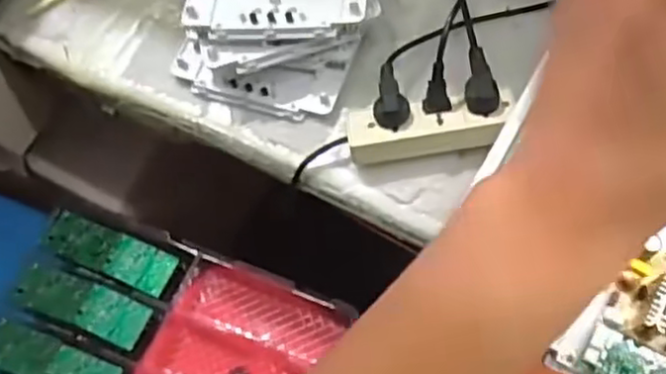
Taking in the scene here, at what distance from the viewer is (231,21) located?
0.690 meters

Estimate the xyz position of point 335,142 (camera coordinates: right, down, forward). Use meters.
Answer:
(0.003, -0.046, 0.718)

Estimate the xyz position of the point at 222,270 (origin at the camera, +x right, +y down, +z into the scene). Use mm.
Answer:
(-155, 117, 989)

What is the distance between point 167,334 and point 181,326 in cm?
2.1

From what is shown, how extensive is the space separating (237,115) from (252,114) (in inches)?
0.76

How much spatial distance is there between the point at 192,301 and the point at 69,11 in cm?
41.6

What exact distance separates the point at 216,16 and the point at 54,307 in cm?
52.0

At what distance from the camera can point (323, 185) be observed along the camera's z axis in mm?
708

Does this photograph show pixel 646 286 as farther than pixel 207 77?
No

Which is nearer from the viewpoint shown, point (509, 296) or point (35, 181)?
point (509, 296)

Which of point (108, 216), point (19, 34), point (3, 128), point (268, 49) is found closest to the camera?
point (268, 49)

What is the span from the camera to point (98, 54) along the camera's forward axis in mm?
783

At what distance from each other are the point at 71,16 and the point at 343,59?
33.0 centimetres

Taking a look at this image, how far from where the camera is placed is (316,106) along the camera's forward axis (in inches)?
28.29

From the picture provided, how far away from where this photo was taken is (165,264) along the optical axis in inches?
38.74

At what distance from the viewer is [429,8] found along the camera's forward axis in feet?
2.466

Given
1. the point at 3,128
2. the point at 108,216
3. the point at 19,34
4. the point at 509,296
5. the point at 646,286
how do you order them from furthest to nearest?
1. the point at 108,216
2. the point at 3,128
3. the point at 19,34
4. the point at 646,286
5. the point at 509,296

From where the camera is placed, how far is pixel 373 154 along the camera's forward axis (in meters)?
0.684

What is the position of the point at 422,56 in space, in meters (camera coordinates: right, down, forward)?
(0.096, -0.141, 0.739)

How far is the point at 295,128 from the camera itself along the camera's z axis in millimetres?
723

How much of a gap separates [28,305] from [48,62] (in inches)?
15.27

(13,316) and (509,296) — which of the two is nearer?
(509,296)

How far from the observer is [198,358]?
969 millimetres
